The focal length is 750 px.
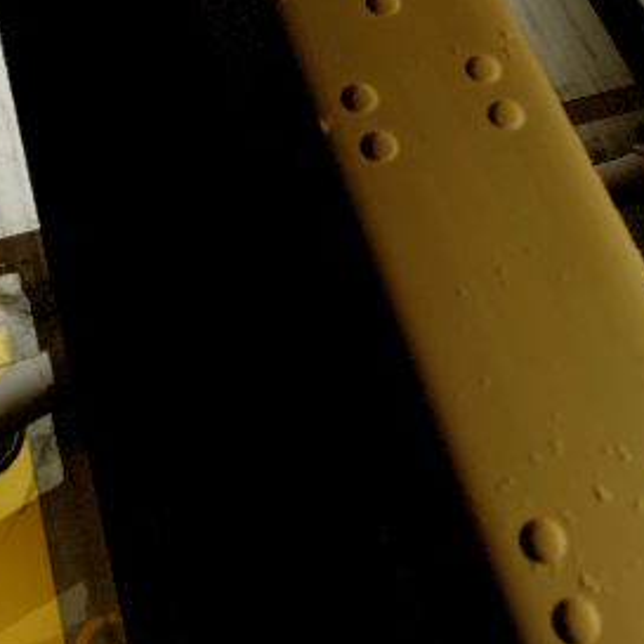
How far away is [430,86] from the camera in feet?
2.46

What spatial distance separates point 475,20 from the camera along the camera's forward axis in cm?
78

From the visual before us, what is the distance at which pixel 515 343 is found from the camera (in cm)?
67

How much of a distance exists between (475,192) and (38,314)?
310 inches

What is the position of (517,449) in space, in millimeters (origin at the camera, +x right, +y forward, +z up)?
(161, 635, -103)

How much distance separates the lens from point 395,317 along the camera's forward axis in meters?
0.66

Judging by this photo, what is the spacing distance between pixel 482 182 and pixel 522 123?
83 mm

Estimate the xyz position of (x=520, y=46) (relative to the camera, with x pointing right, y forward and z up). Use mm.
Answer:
(206, 776, 290)

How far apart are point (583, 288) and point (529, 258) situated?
5cm

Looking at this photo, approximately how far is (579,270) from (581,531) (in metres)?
0.23

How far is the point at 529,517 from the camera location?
0.62 m

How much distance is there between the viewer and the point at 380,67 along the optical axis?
754mm

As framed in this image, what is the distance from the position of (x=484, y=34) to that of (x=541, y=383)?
37cm

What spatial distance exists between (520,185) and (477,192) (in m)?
0.04

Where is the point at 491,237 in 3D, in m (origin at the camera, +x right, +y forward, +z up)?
(0.16, 0.70, 0.08)

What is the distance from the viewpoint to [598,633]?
0.59 meters

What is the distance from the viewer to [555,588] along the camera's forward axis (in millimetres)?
601

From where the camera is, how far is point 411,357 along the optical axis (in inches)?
25.7
